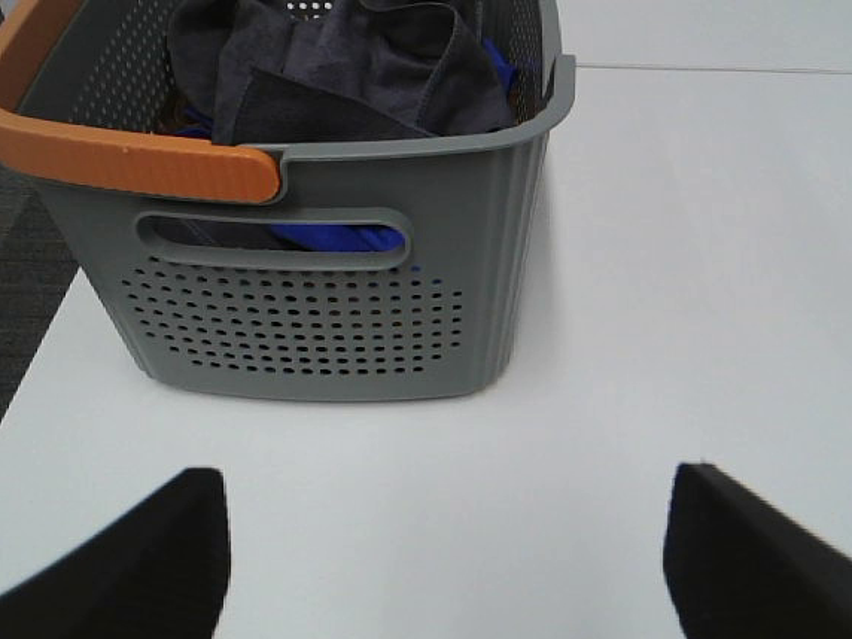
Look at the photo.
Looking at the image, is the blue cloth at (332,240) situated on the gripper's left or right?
Left
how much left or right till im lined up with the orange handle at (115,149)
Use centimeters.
12.5 cm left
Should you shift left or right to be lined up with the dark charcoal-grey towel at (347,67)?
Left
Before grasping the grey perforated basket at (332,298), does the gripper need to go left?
Yep
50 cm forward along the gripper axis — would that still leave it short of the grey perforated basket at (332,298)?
Nope
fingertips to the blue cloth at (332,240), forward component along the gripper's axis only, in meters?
0.324 m
